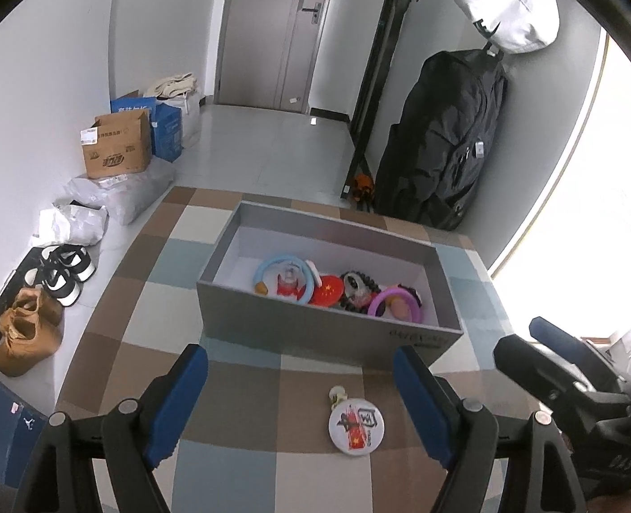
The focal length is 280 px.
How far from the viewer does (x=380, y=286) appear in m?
0.270

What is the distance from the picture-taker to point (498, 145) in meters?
0.439

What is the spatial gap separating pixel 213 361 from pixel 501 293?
56.9 centimetres

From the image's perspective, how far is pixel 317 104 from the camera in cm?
223.1

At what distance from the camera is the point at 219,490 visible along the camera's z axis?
11.4cm

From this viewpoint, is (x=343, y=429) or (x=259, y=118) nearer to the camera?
(x=343, y=429)

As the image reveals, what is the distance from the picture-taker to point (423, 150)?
0.482 m

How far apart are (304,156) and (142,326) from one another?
151.8 cm

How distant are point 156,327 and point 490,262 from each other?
0.538 m

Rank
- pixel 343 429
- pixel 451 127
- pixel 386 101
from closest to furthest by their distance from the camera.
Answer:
pixel 343 429, pixel 451 127, pixel 386 101

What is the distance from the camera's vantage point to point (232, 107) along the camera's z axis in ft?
6.955

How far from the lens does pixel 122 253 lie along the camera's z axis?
0.752 m

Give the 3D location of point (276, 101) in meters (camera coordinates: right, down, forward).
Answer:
(-0.327, -1.409, 2.194)

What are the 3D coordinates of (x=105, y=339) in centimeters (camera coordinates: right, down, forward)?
(-16.6, 6.2, 16.5)

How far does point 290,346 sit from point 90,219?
0.964 m

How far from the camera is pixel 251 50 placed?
6.077 feet

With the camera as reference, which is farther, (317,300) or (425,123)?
(425,123)

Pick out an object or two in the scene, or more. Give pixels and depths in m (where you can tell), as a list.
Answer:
- tiny charm (337, 394): 0.176 m
- blue ring (286, 273)
- checked cloth (228, 426): 0.149 m
- round badge (355, 426): 0.161 m
- black bead band (360, 287)
- purple ring (396, 304)
